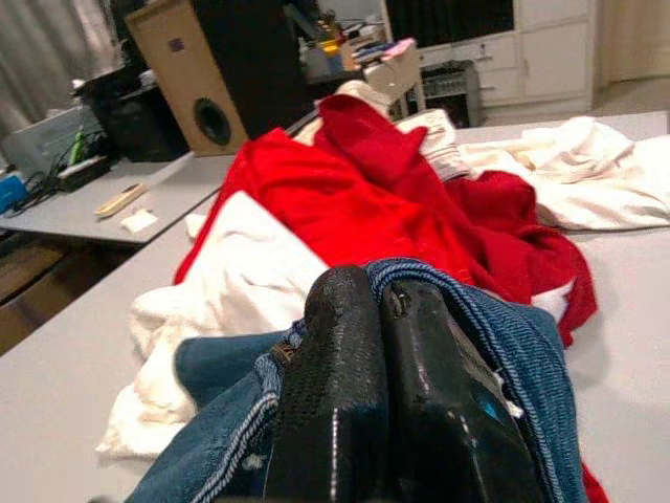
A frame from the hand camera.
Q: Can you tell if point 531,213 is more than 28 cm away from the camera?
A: yes
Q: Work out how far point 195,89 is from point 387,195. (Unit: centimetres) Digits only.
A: 69.7
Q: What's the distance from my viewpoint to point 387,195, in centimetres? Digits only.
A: 37.9
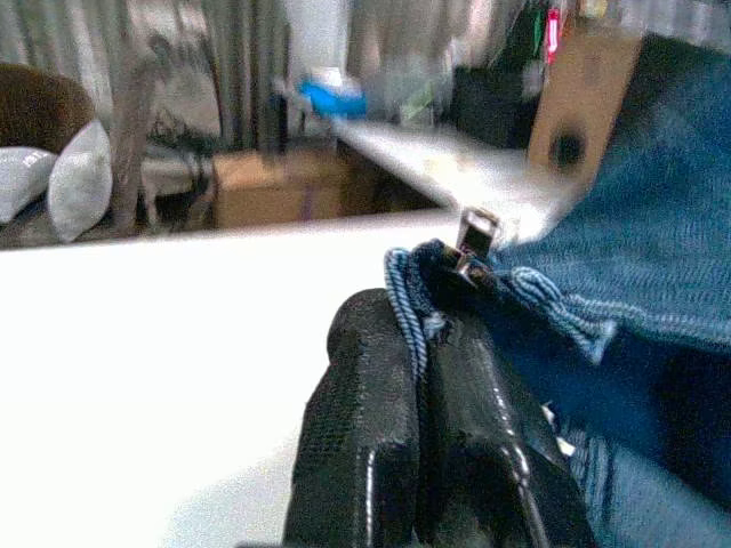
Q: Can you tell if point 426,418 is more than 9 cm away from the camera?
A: no
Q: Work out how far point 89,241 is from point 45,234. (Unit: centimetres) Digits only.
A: 9.3
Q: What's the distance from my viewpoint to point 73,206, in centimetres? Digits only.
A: 109.6
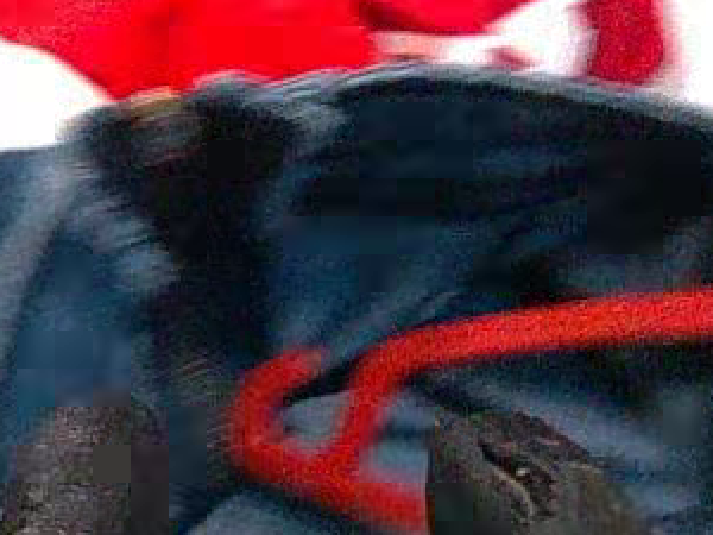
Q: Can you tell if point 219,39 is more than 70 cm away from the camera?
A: no
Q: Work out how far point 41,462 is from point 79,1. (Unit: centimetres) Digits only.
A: 25.2
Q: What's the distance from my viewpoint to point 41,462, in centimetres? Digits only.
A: 7.5
